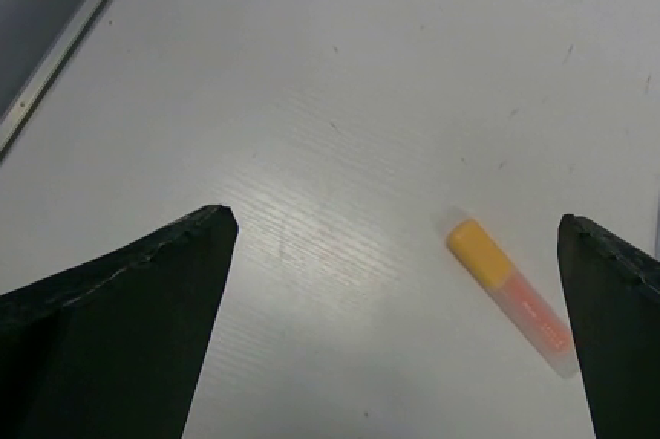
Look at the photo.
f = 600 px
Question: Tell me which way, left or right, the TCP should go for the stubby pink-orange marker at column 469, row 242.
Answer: right

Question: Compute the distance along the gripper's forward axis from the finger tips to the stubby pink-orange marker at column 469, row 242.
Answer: around 11.8 centimeters

